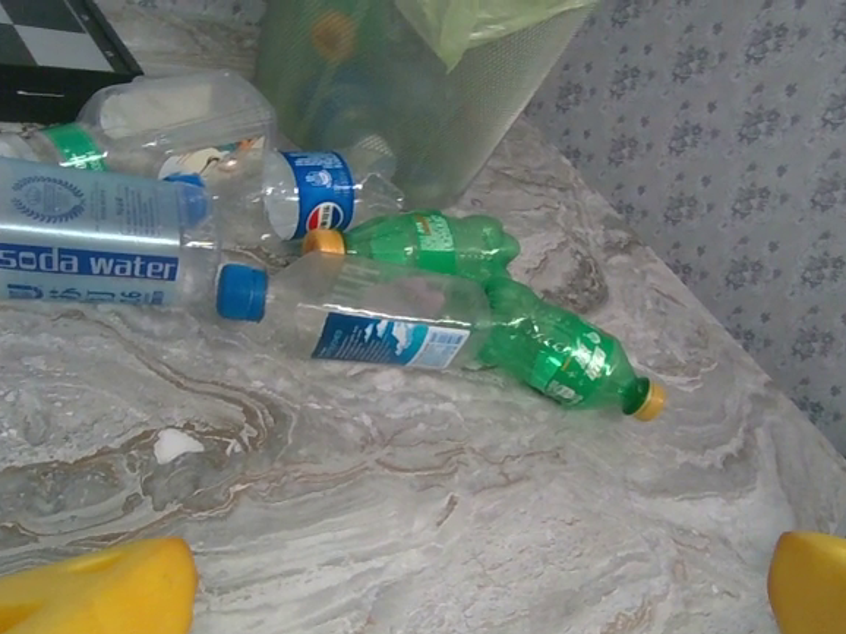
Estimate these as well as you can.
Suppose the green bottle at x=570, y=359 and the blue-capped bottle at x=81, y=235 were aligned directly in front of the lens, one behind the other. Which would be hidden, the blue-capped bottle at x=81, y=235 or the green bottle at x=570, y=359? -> the green bottle
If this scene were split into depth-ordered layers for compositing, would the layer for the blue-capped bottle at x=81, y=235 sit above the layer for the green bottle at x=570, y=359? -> yes
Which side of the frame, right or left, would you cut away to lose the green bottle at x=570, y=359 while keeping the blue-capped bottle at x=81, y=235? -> right
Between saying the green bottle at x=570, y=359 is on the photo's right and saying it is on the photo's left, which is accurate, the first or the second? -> the first
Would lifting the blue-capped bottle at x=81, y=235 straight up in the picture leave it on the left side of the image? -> yes
